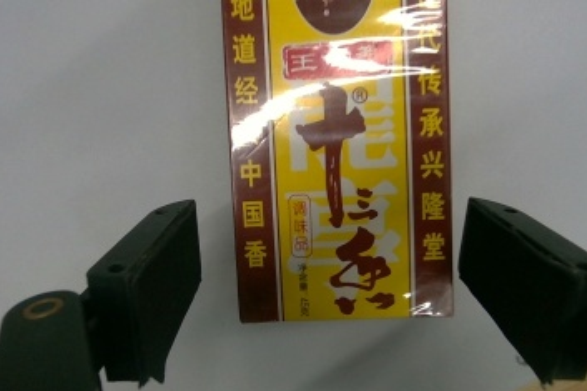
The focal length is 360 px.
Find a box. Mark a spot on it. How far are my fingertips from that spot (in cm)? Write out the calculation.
Where the fingertips would meet: at (325, 220), depth ~ 11.2 cm
Box: at (338, 84), depth ~ 9.2 cm
Forward = object depth - fingertip depth = 9.2 - 11.2 = -2.0 cm
Right of the fingertips ~ 0.1 cm
Down from the fingertips ~ -3.6 cm
Total distance = sqrt(forward**2 + right**2 + down**2) = sqrt((-2.0)**2 + 0.1**2 + (-3.6)**2) = 4.1 cm
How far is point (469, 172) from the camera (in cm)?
11.5
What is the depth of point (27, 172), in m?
0.122
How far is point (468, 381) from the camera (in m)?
0.120
